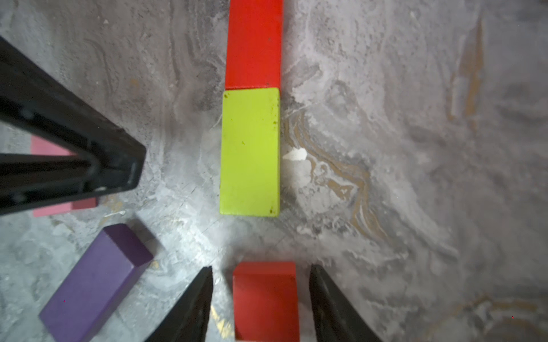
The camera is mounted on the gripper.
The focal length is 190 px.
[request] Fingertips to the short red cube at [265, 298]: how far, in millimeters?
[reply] 9 millimeters.
